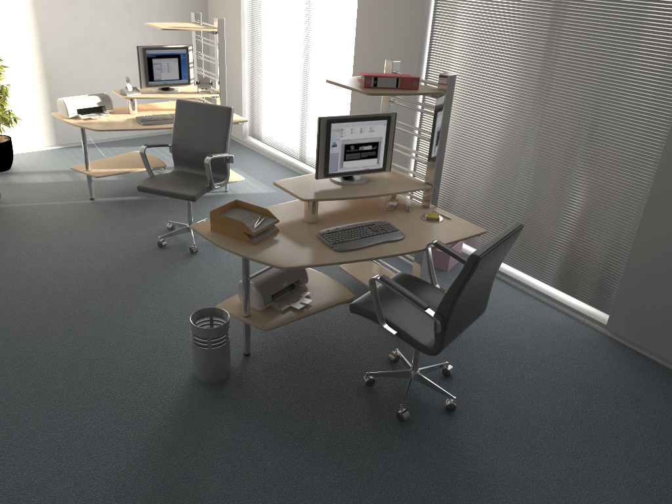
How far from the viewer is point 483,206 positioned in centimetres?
455

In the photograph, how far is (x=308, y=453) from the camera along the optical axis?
2803mm

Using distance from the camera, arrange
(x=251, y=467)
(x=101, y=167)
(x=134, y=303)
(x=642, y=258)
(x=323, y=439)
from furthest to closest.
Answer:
(x=101, y=167) → (x=134, y=303) → (x=642, y=258) → (x=323, y=439) → (x=251, y=467)

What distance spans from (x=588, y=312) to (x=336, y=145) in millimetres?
2107

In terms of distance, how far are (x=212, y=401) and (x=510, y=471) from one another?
1.53m

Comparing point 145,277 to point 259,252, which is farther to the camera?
point 145,277

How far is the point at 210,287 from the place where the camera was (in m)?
4.11

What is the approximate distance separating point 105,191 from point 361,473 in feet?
13.1

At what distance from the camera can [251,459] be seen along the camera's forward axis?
2746 mm

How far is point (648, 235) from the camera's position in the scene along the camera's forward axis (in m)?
3.52

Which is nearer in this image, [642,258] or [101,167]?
[642,258]

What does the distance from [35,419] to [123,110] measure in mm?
3358

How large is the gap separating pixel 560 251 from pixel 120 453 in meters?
3.09

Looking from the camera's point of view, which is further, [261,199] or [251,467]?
[261,199]

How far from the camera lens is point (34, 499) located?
248 centimetres

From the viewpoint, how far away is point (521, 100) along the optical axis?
13.3ft

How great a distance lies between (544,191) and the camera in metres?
4.10

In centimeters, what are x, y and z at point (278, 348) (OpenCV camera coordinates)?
(-35, 59, 352)

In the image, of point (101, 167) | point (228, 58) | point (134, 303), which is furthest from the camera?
point (228, 58)

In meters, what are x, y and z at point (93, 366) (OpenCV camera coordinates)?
(-1.36, 0.64, 3.28)

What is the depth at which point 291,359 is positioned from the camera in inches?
135

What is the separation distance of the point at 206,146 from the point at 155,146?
0.38m

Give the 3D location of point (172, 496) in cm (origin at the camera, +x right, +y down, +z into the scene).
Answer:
(-71, 107, 254)
